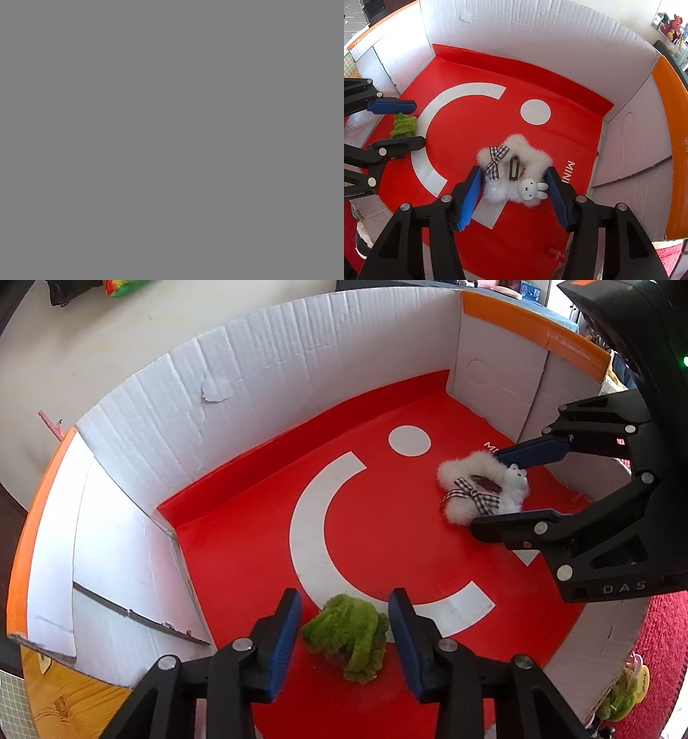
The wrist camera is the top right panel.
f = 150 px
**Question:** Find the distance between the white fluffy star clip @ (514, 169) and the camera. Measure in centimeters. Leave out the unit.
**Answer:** 11.4

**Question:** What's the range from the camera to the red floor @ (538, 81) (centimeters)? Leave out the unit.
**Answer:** 15.5

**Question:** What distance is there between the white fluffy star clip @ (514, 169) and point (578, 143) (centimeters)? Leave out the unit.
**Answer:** 7.2

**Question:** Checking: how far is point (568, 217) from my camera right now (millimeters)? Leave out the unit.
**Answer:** 68

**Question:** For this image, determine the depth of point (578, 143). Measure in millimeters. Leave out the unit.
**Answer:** 139

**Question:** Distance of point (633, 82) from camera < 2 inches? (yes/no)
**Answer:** no

